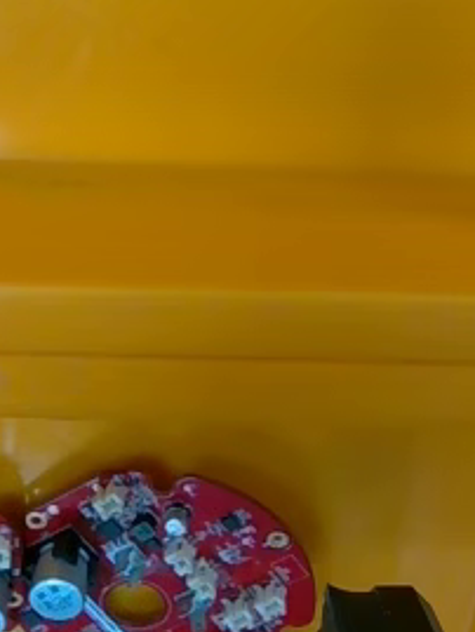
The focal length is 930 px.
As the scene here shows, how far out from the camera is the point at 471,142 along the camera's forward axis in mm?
248

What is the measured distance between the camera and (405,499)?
29.7cm

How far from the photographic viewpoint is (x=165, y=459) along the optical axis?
0.274 metres

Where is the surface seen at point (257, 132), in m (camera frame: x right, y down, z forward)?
(0.005, -0.047, 0.237)

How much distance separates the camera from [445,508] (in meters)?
0.301

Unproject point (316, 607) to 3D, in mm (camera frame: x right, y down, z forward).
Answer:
(23, 89, 306)

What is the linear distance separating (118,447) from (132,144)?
0.089 metres

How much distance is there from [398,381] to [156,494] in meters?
0.096

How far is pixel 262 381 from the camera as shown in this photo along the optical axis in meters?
0.195

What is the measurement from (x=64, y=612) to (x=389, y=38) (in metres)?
0.180

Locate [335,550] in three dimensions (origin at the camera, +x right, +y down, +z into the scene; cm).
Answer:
(2.9, 7.1, 30.2)

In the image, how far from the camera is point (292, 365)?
0.636ft

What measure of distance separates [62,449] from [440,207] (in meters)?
0.124

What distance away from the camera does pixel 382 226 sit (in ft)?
0.723

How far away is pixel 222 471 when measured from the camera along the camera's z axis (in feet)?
0.920

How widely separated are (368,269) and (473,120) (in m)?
0.071

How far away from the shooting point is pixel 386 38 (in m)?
0.232
